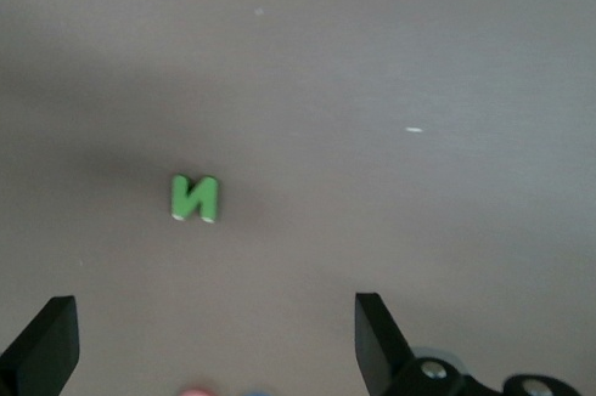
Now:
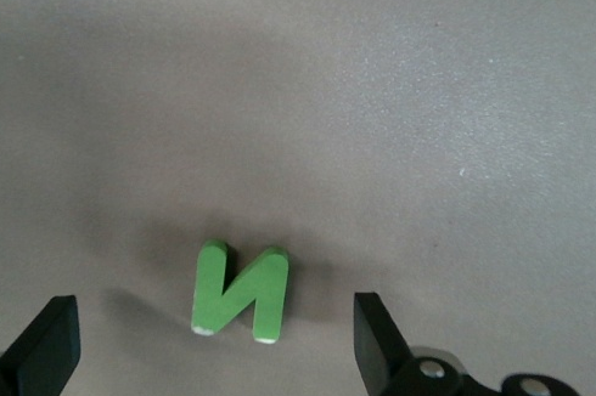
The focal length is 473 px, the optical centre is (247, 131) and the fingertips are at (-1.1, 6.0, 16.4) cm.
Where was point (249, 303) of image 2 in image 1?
[198, 202]
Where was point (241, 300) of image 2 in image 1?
[194, 201]
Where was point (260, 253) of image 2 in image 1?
[202, 178]
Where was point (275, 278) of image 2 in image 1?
[210, 191]
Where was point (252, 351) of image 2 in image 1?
[202, 227]
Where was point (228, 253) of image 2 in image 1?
[188, 179]
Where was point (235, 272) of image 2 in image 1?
[191, 188]
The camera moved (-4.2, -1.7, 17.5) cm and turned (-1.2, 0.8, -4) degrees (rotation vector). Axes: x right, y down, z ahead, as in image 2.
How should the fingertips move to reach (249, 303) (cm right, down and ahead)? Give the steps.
Match in image 1: (198, 202)
Lens distortion: small
With the camera's turn undone = (198, 202) rotated by (1.2, -0.8, 4) degrees = (187, 188)
Disparity in y = 188 - 303 = -115 px
Pixels from centre = 188 - 131 = 57 px
Depth = (focal length · move down - pixels from centre · move ahead) / disparity = (473 · (-1.7) - 57 · 17.5) / (-115) = (-804.1 - 997.5) / (-115) = -1801.6 / (-115) = 15.7 cm
Right of the camera = (x - centre x) · depth / focal length = (249 - 247) · 15.7 / 473 = 0.1 cm
Down from the camera = (y - centre y) · depth / focal length = (303 - 131) · 15.7 / 473 = 5.7 cm
From the fingertips = (right, down, depth) - fingertips = (0.1, 5.7, 15.7) - (-1.1, 6.0, 16.4) = (1.2, -0.3, -0.7) cm
If I closed now, would that point be between the fingertips? yes
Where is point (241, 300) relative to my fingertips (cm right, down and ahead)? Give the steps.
Match in image 1: (194, 201)
Lens distortion: small
With the camera's turn undone = (194, 201) rotated by (1.2, -0.8, 4) degrees = (183, 187)
Disparity in y = 187 - 300 = -113 px
Pixels from centre = 187 - 131 = 56 px
Depth = (focal length · move down - pixels from centre · move ahead) / disparity = (473 · (-1.7) - 56 · 17.5) / (-113) = (-804.1 - 980) / (-113) = -1784.1 / (-113) = 15.8 cm
Right of the camera = (x - centre x) · depth / focal length = (241 - 247) · 15.8 / 473 = -0.2 cm
Down from the camera = (y - centre y) · depth / focal length = (300 - 131) · 15.8 / 473 = 5.6 cm
From the fingertips = (right, down, depth) - fingertips = (-0.2, 5.6, 15.8) - (-1.1, 6.0, 16.4) = (0.9, -0.4, -0.6) cm
If I closed now, would that point be between the fingertips? yes
